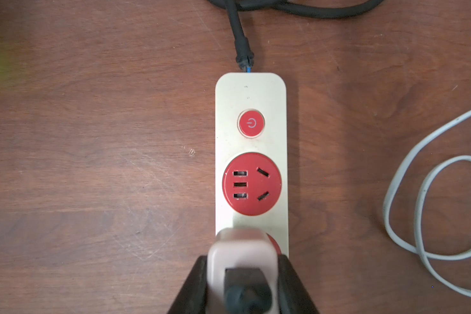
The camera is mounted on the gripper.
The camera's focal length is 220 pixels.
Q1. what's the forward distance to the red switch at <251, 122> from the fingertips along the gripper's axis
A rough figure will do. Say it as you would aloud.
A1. Seven centimetres.

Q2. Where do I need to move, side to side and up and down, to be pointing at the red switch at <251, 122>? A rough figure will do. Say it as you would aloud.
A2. Zero centimetres to the right, then four centimetres up.

